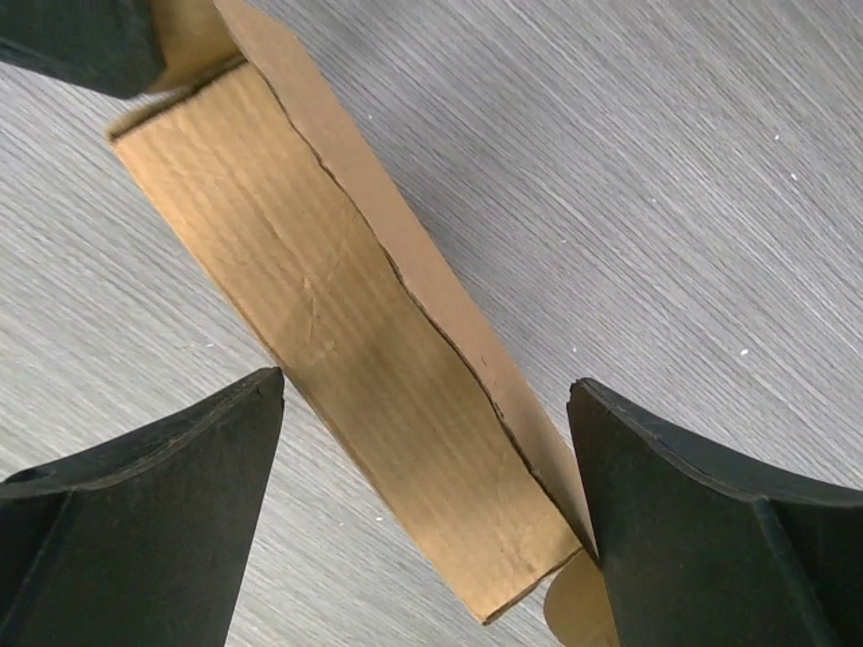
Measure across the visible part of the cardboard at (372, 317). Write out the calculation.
Real size ≈ 15.7 cm
Opposite edges: (199, 87), (559, 566)
Size in pixels = √((559 − 199)² + (566 − 87)²) = 599 px
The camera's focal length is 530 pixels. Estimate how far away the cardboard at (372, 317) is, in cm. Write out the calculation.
Distance = focal length × real size / size in pixels = 530 × 15.7 / 599 = 13.9 cm
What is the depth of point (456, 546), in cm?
15.1
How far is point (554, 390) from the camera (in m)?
0.261
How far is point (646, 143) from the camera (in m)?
0.251
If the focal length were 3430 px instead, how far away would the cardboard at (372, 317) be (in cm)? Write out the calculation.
Distance = focal length × real size / size in pixels = 3430 × 15.7 / 599 = 89.9 cm
